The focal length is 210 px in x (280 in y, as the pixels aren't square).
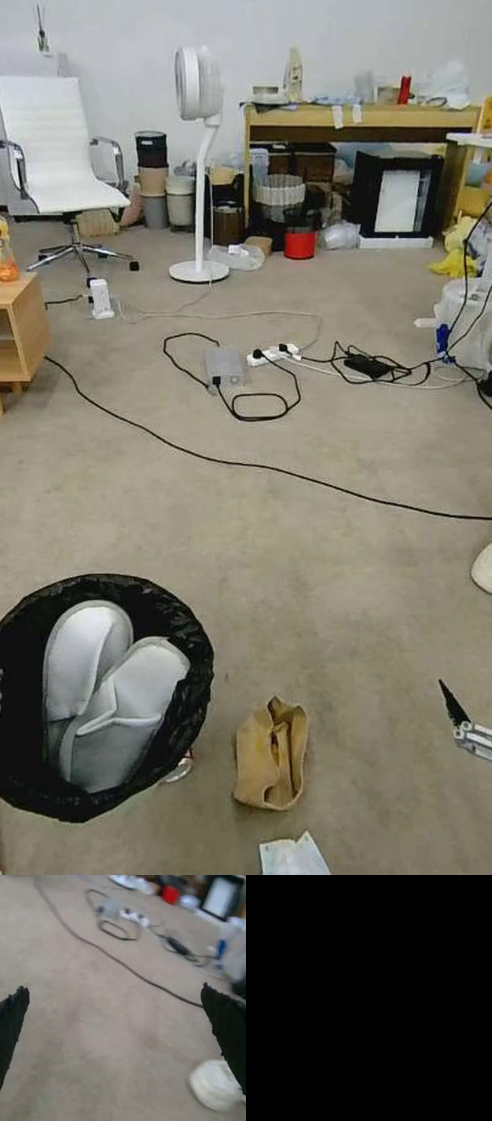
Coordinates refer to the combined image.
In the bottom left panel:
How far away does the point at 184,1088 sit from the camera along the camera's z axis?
0.642 m

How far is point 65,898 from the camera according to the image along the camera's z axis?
1.426 meters

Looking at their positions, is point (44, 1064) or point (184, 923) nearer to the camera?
point (44, 1064)

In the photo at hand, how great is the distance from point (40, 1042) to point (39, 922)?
0.634 metres

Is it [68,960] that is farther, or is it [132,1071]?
[68,960]

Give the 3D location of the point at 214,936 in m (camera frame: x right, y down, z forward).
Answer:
(0.987, -0.505, 2.430)

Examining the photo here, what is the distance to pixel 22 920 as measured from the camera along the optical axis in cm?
95.7

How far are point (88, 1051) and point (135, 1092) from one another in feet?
0.487

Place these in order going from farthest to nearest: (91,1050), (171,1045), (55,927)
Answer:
(55,927) → (171,1045) → (91,1050)

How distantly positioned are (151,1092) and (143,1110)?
0.058 m

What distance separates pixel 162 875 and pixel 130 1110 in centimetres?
296.3

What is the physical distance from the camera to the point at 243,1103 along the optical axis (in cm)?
70.9

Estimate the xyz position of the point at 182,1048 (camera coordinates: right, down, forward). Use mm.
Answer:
(207, 132, 776)

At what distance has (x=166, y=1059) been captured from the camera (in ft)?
2.279

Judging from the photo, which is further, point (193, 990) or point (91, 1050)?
point (193, 990)

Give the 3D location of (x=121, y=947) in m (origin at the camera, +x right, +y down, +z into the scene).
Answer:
(-0.010, -0.210, 1.190)

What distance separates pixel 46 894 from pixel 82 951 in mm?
575

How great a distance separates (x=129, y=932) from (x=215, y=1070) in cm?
95.1

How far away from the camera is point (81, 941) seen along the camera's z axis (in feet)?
3.459

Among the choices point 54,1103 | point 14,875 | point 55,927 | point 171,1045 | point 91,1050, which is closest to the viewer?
point 54,1103

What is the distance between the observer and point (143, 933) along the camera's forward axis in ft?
5.028

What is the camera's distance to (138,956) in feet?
3.946

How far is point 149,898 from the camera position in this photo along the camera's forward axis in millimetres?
2564
